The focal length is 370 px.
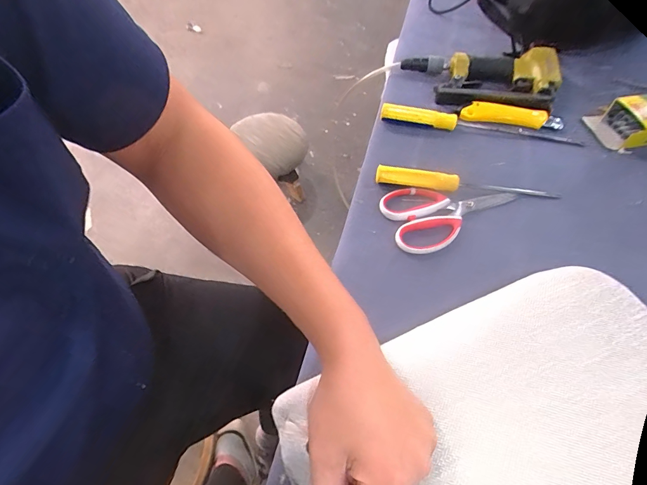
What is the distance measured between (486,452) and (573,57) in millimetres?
704

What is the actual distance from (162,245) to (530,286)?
4.452 feet

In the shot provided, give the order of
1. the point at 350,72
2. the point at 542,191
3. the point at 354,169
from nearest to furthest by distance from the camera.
the point at 542,191 < the point at 354,169 < the point at 350,72

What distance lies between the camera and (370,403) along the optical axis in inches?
10.55

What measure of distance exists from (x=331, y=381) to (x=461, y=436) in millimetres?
126

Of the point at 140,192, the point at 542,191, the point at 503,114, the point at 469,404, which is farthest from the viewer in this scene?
the point at 140,192

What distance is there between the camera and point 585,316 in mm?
352

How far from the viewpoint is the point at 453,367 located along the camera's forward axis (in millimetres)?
338

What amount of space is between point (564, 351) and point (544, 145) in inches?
14.32

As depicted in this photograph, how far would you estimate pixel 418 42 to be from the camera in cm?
74.8

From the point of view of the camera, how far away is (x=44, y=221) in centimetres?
21.4

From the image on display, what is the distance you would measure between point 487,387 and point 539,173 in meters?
0.349

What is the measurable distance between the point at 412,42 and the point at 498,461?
759mm

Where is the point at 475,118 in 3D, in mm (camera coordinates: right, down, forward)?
(244, -199, 591)

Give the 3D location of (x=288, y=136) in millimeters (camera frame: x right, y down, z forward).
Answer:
(-138, -414, 1442)

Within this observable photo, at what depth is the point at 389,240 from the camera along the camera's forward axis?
0.476 metres

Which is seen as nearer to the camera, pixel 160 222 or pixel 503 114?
pixel 503 114

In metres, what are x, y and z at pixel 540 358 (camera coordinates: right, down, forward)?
(0.197, 0.105, 0.335)

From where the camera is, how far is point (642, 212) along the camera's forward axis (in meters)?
0.497

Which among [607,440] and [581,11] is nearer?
[607,440]

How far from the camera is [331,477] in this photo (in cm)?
26.8

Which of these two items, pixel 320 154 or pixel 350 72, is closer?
pixel 320 154

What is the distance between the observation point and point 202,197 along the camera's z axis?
0.326 metres
